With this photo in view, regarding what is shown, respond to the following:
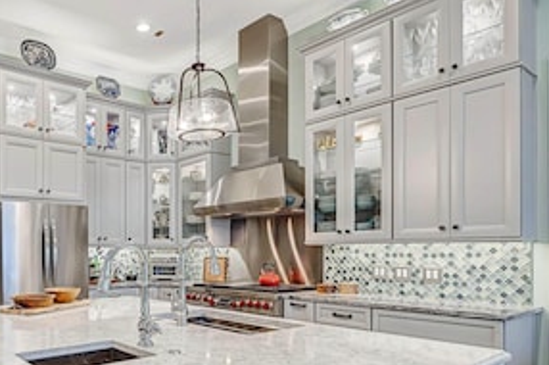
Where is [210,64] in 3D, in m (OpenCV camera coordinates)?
(-0.83, -1.34, 5.59)

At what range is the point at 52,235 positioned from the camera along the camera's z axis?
3.91 meters

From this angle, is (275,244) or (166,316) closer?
(166,316)

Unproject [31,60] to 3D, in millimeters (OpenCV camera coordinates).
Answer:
(-2426, -1225, 4303)

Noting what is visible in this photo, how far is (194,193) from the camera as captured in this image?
5305mm

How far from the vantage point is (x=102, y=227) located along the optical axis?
15.8ft

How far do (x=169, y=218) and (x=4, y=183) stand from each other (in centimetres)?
205

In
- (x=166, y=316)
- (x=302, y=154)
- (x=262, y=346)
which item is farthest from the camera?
(x=302, y=154)

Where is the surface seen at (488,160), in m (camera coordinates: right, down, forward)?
(1.23, -0.09, 3.34)

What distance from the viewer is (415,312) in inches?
122

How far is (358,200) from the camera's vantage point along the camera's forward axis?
3.84m

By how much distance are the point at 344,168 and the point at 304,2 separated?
65.5 inches

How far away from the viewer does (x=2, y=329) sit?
1642 mm

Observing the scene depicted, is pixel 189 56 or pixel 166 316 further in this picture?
pixel 189 56

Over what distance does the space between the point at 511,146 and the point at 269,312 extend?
1.90m

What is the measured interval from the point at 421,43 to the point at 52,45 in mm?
3456

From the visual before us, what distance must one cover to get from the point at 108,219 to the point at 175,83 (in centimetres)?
192

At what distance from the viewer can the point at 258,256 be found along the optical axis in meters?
4.67

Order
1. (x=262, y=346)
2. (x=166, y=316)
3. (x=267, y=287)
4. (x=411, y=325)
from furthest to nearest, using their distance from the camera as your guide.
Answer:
(x=267, y=287) → (x=411, y=325) → (x=166, y=316) → (x=262, y=346)

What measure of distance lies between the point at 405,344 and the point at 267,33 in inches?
141

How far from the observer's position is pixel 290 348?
156 centimetres

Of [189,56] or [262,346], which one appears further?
[189,56]

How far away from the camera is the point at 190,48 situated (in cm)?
524
